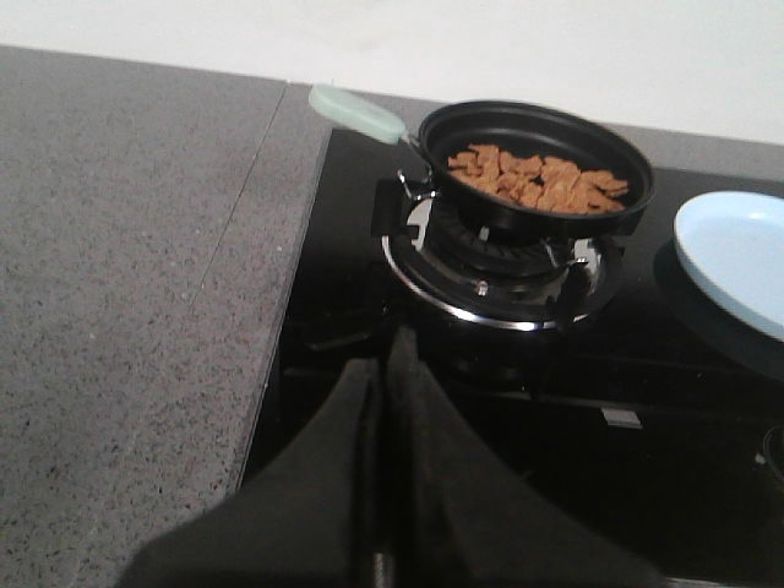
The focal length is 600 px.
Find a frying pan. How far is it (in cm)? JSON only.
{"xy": [527, 129], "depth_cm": 48.5}
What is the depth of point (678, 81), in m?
0.667
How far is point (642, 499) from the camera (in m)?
0.318
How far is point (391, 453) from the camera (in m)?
0.107
